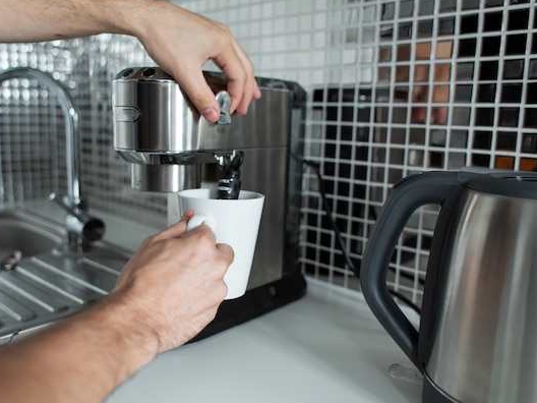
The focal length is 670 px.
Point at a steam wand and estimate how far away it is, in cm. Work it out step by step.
Location: (230, 177)
Endpoints: (226, 198), (238, 151)
Span in the image = √((238 − 226)² + (198 − 151)²) = 49 px
Real span ≈ 4.7 cm
Distance = focal length × real span / span in the image = 670 × 4.7 / 49 = 64.3 cm
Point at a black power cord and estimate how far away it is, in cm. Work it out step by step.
Location: (340, 236)
Endpoints: (301, 161), (417, 311)
Span in the image = √((417 − 301)² + (311 − 161)²) = 190 px
Real span ≈ 24.1 cm
Distance = focal length × real span / span in the image = 670 × 24.1 / 190 = 85.0 cm
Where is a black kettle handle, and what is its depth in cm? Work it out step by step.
Location: (386, 243)
Endpoints: (382, 325), (415, 174)
Span in the image = √((415 − 382)² + (325 − 174)²) = 155 px
Real span ≈ 14.0 cm
Distance = focal length × real span / span in the image = 670 × 14.0 / 155 = 60.5 cm
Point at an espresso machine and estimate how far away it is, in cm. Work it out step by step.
Location: (202, 161)
Endpoints: (152, 67), (304, 291)
Span in the image = √((304 − 152)² + (291 − 67)²) = 271 px
Real span ≈ 29.7 cm
Distance = focal length × real span / span in the image = 670 × 29.7 / 271 = 73.4 cm
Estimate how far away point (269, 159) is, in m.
0.788
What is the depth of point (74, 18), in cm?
71.6
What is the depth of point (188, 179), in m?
0.702
